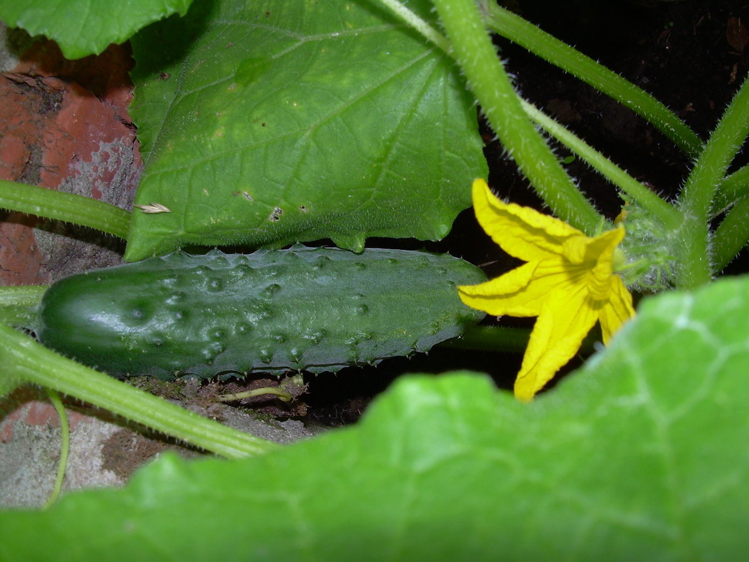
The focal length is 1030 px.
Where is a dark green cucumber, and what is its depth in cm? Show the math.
Position in the image: (257, 310)
Edges: (40, 325), (482, 313)
Span in pixels = √((482 - 40)² + (325 - 313)²) = 442 px
Physical span ≈ 11.0 cm
Distance from the camera = focal length × physical span / span in pixels = 1030 × 11.0 / 442 = 25.6 cm
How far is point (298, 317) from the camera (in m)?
0.256
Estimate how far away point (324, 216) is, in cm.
26.1
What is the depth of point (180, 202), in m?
0.253
